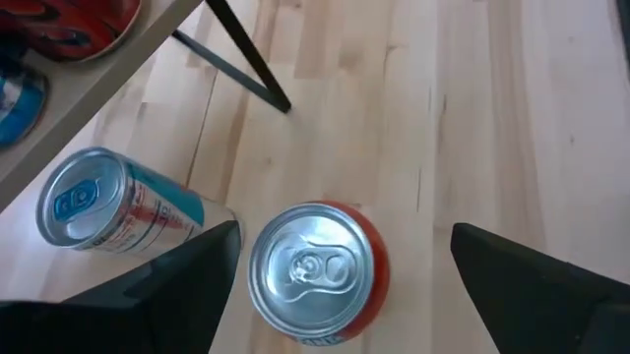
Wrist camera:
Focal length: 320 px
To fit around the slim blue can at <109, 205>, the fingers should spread 1.9 inches.
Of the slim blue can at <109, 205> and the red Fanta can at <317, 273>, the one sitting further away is the slim blue can.
